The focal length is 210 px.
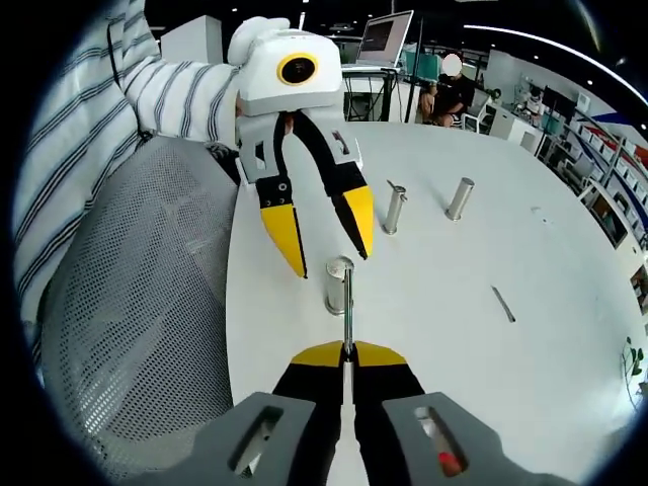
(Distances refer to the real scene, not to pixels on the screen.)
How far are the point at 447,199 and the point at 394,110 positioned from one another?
6.281 ft

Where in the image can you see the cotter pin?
[346,303]

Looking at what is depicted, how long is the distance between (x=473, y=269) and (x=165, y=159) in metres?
0.423

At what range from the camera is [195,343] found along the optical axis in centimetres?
17.1

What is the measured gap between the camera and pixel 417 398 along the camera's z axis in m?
0.055

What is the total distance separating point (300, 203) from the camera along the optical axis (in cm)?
29.7

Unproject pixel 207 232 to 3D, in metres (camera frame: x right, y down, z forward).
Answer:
(-0.176, -0.021, 0.252)

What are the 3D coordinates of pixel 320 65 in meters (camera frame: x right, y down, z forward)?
(-0.011, -0.119, 0.103)

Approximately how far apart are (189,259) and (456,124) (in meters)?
2.350

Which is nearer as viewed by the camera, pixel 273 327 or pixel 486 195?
pixel 273 327

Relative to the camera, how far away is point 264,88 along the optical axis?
0.109 meters

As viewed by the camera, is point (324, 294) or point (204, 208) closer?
point (324, 294)

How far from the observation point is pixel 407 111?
164.0 centimetres

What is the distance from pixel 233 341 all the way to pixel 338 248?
5.95 inches

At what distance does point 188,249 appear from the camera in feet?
0.704

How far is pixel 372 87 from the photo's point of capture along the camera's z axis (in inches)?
60.69

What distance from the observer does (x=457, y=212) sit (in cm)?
27.1

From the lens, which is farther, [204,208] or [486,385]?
[204,208]
